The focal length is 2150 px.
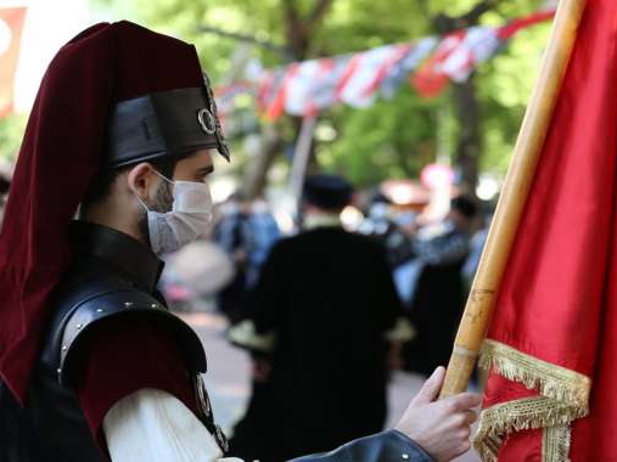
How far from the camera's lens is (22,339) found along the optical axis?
4.23m

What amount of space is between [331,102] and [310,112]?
2.09m

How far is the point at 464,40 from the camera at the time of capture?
2002cm

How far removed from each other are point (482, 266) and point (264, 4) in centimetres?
3884

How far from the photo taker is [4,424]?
4358 mm

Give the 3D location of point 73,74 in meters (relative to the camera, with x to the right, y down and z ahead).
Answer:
(-0.47, -0.32, 4.33)

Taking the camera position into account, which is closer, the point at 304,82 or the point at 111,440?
the point at 111,440

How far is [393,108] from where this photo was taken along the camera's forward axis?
177 feet

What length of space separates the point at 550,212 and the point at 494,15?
34.4 meters

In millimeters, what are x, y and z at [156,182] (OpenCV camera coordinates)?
(-320, -101, 4527)

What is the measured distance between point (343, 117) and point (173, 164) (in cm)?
5642

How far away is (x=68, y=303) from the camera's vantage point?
4161mm

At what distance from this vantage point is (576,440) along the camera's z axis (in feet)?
15.5

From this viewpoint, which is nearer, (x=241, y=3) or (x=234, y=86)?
(x=234, y=86)

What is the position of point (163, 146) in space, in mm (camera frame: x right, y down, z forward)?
(-300, -175, 4449)

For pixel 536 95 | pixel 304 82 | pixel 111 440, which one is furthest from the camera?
pixel 304 82

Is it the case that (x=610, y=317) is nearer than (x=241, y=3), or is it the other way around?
(x=610, y=317)

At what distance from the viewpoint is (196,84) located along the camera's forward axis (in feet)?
15.4

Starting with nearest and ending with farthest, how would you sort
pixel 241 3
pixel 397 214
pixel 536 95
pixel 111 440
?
1. pixel 111 440
2. pixel 536 95
3. pixel 397 214
4. pixel 241 3

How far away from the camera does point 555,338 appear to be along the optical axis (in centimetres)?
463

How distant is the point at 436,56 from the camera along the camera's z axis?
20.9m

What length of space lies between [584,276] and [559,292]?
7 centimetres

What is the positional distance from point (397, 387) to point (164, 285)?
14907 millimetres
